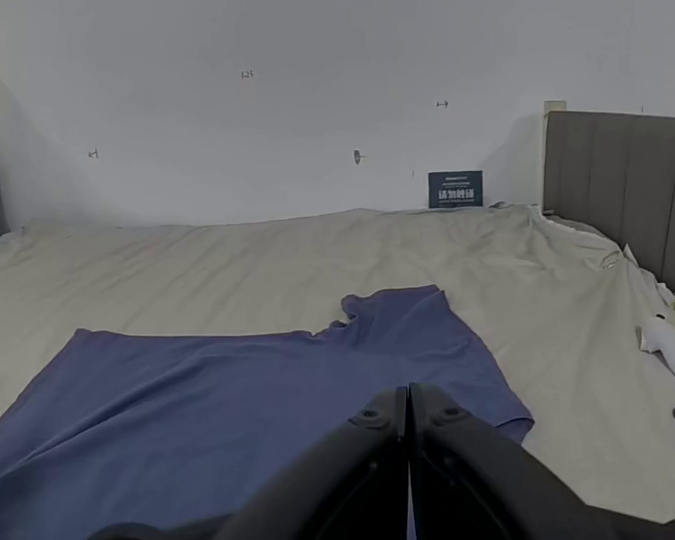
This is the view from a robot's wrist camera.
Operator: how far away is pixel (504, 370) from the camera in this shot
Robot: 18.0 inches
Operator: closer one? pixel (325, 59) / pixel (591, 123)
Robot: pixel (591, 123)
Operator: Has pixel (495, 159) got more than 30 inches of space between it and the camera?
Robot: yep
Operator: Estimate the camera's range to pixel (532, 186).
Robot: 46.6 inches
